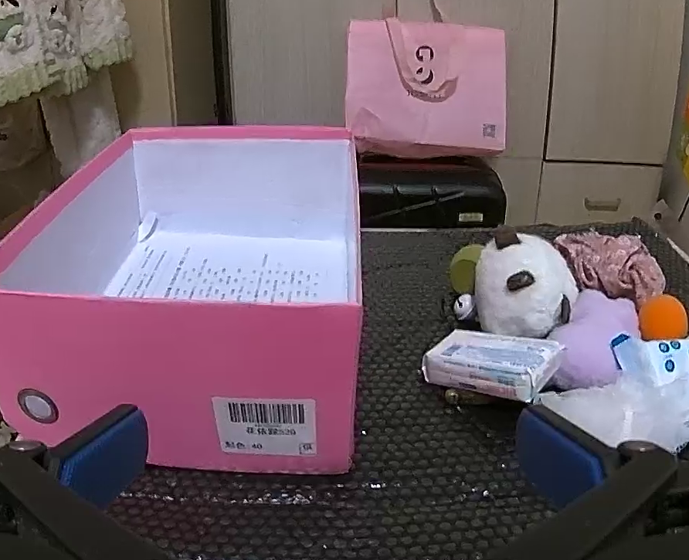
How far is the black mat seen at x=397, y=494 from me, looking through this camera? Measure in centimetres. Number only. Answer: 28.7
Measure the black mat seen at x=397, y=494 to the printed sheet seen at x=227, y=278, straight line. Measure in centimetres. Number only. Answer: 25.2
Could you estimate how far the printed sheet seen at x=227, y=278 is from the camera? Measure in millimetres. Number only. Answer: 474
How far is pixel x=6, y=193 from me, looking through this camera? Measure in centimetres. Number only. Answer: 132.8
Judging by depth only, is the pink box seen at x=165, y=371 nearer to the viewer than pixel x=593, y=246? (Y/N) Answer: Y
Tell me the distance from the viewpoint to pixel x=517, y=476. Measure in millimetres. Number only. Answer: 296
